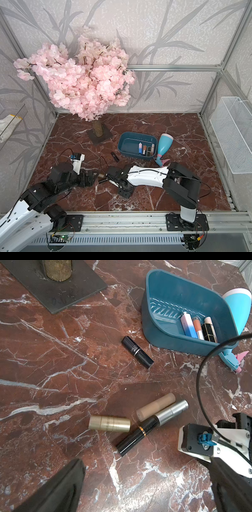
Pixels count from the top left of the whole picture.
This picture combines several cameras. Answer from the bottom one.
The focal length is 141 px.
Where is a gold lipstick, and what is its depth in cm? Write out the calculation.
Location: (109, 426)
Edge pixels: (89, 422), (130, 425)
Size in pixels = sqrt((130 - 89)^2 + (425 - 422)^2) = 41 px
Physical size ≈ 6.4 cm
Distance = focal length * physical size / size in pixels = 141 * 6.4 / 41 = 22.0 cm
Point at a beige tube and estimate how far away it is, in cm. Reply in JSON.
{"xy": [155, 408], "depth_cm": 26.0}
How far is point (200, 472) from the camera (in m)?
0.271
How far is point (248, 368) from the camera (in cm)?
44.1
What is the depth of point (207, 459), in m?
0.171
